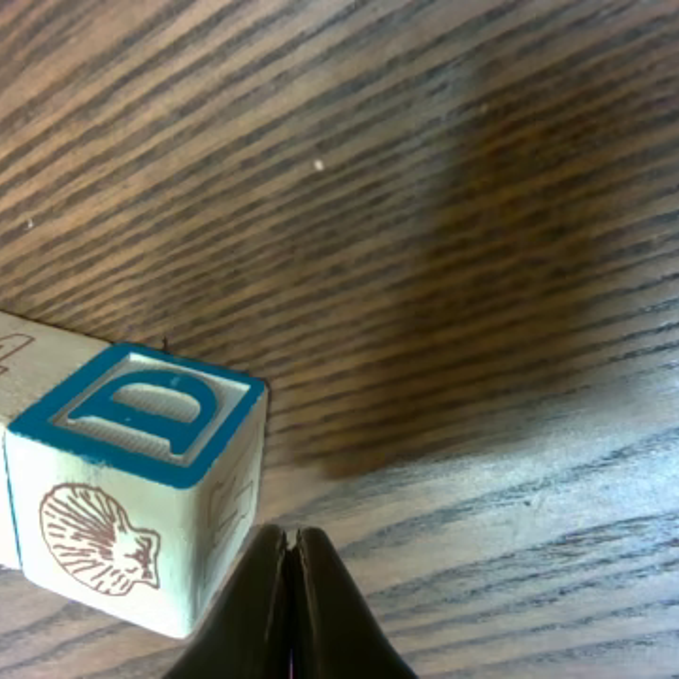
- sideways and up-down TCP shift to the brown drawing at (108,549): Left: 0.026 meters, up: 0.006 meters
